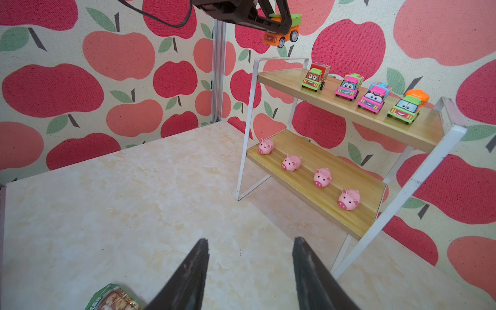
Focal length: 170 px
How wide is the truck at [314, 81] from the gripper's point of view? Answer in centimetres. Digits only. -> 3.2
